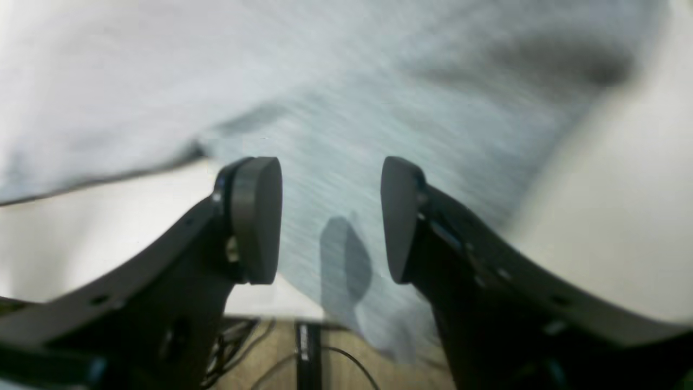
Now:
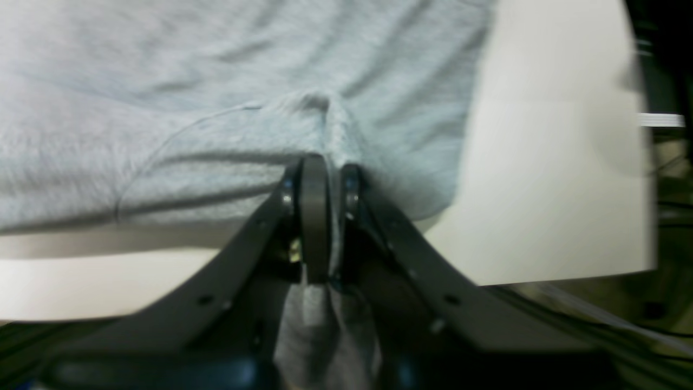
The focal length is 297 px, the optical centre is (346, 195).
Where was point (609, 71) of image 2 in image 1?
out of view
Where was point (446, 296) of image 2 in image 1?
on the gripper
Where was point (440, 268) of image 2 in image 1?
on the gripper
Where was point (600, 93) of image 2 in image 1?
out of view
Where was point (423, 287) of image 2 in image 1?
on the gripper
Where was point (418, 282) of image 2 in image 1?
on the gripper
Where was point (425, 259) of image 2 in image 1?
on the gripper
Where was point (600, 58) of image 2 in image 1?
out of view
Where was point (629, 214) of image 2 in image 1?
out of view
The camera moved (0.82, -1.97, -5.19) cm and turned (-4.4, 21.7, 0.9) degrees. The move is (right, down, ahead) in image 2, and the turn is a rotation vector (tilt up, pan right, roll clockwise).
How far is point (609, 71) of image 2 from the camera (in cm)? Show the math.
In image 1: out of view, so can't triangulate
Estimated depth ≈ 23.8 cm
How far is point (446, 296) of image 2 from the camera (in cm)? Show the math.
In image 1: it moves with the camera, so can't triangulate
Estimated depth ≈ 5.8 cm
